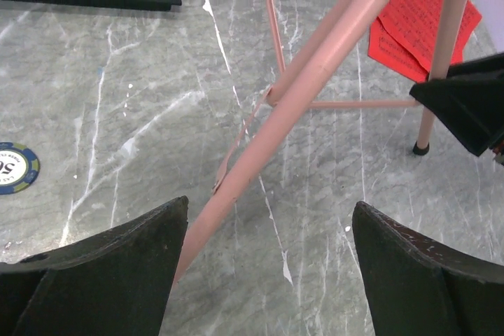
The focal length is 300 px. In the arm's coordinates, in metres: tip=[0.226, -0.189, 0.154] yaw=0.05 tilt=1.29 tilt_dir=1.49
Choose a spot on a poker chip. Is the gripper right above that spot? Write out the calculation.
Poker chip: pixel (7, 167)
Spot straight below the gripper: (204, 241)
Error right in the image: about -0.150 m
Error up in the image: about 0.042 m
Image right, in the arm's axes = (cos(yaw), sin(yaw)) = (cos(0.05), sin(0.05)) = (0.999, 0.050)
Image up, in the arm's axes = (-sin(yaw), cos(yaw)) = (-0.050, 0.999)
Move = error right * image right + error up * image up = -0.150 * (0.999, 0.050) + 0.042 * (-0.050, 0.999) = (-0.152, 0.034) m
New position = tip + move = (0.226, -0.189) + (-0.152, 0.034) = (0.074, -0.155) m
Length of the move = sqrt((-0.152)^2 + 0.034^2) = 0.156 m
Lined up (within 0.02 m)? 0.156 >= 0.02, so no
